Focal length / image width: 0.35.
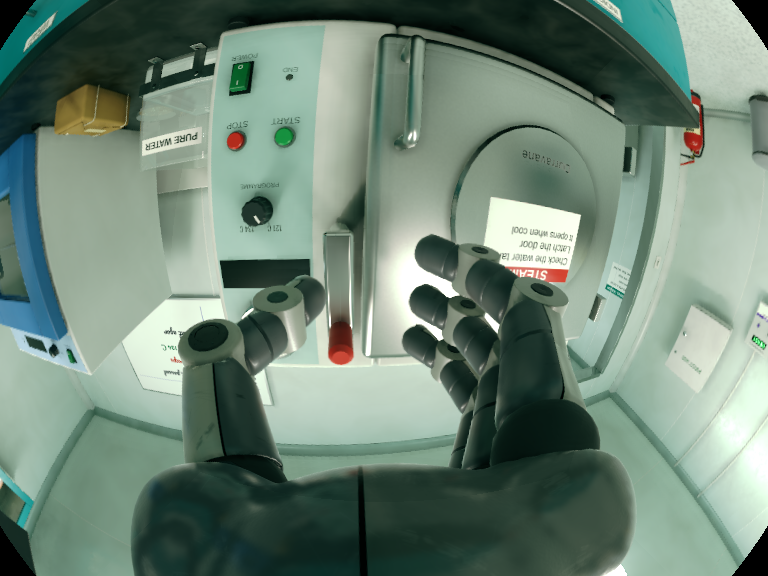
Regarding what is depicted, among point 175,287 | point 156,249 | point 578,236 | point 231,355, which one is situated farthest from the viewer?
point 175,287

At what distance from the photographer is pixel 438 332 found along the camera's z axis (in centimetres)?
29.2

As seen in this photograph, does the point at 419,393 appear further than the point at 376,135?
Yes

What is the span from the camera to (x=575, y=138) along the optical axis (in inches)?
8.69

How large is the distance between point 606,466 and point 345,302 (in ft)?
0.757

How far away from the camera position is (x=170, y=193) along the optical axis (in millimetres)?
721

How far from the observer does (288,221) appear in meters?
0.262

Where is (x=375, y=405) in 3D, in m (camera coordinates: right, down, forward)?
(-0.041, 0.566, 1.228)

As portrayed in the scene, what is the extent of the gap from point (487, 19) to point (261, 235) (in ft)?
1.093

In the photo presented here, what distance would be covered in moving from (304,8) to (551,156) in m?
0.298

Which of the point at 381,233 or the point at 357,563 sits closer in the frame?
the point at 357,563

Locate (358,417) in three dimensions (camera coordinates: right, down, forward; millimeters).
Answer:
(-127, 646, 1250)

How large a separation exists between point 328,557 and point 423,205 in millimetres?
243

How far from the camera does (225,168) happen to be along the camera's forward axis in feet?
0.749

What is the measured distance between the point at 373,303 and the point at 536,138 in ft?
0.773

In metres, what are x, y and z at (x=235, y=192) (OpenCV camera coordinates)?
(-0.153, -0.099, 0.241)

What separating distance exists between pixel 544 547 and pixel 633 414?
8.617ft

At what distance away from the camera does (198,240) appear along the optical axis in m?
0.809

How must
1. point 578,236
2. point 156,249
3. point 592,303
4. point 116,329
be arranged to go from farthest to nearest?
point 156,249, point 116,329, point 592,303, point 578,236

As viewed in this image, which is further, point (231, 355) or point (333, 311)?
point (333, 311)

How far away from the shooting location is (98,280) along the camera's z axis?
378 millimetres

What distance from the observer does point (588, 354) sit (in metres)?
2.024

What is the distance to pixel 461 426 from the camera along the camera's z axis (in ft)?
0.368
